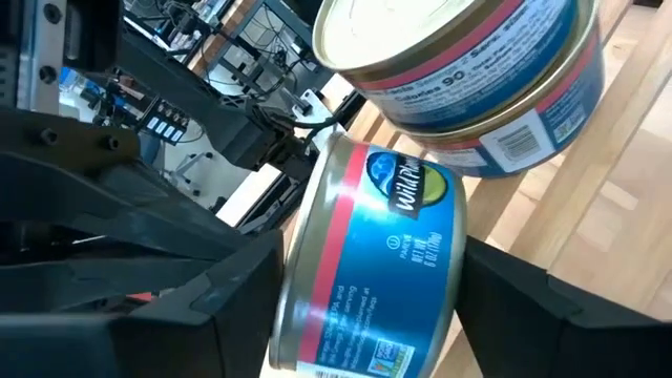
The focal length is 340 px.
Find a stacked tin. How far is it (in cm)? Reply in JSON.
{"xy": [474, 72], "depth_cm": 10.2}
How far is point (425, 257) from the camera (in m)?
0.091
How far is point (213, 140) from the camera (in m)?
0.426
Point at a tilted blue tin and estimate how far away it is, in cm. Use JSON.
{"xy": [379, 261], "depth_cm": 8.9}
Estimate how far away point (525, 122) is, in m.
0.117
